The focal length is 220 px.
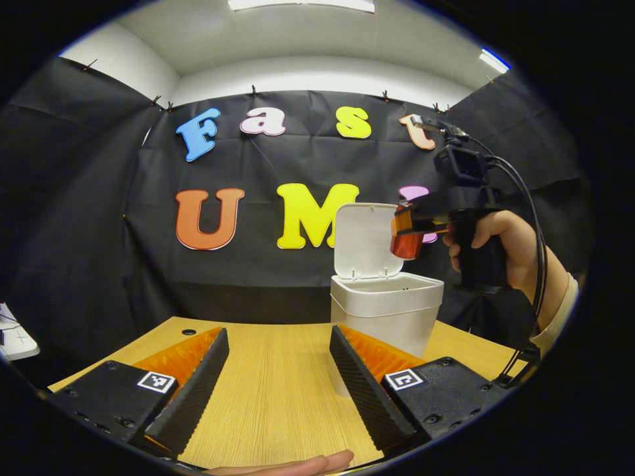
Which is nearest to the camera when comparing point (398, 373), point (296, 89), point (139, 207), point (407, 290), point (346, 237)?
point (398, 373)

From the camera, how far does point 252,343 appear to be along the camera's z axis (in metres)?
0.556

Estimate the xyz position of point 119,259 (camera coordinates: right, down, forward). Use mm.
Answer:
(-819, 99, 589)

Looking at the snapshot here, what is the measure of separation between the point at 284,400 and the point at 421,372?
39.0cm

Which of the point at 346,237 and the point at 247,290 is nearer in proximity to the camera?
the point at 346,237

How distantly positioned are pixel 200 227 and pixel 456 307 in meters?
1.267

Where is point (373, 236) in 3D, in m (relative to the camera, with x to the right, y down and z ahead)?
(0.137, -0.005, 0.503)

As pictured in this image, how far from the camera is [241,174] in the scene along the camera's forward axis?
31.97 inches

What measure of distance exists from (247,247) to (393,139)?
3.052 feet

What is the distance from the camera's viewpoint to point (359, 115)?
921 millimetres

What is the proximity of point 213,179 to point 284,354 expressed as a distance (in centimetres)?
79.4

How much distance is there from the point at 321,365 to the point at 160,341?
487mm

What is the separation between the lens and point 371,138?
36.56 inches

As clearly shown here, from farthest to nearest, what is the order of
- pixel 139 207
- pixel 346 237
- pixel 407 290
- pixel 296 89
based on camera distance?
1. pixel 296 89
2. pixel 139 207
3. pixel 346 237
4. pixel 407 290

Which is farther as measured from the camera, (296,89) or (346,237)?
(296,89)

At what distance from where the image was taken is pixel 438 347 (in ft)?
1.568

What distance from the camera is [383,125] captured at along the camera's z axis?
0.942 m

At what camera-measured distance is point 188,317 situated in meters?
0.685

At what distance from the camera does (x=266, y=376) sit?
38.4 centimetres

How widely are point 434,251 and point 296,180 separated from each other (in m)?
0.725

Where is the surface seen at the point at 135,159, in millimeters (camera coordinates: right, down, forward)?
(-832, -441, 650)

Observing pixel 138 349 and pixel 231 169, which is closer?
pixel 138 349

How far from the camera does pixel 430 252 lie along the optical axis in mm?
890
